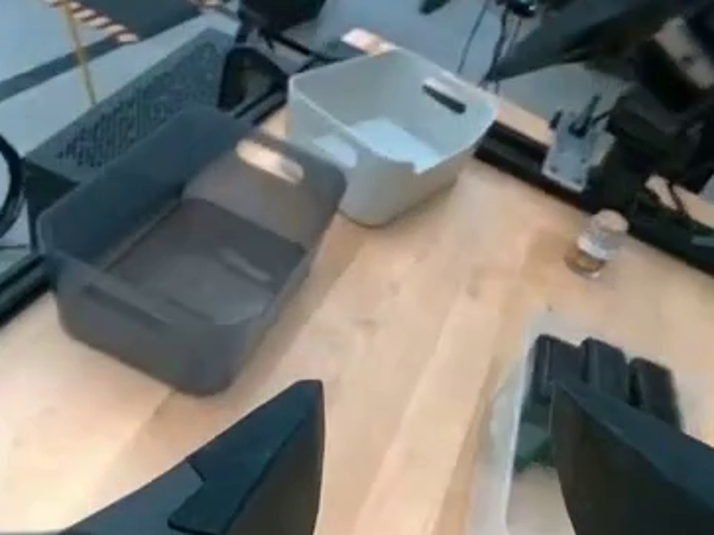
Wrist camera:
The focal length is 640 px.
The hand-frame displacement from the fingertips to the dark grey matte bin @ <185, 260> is 16 cm to the left, 8 cm down and 37 cm forward.
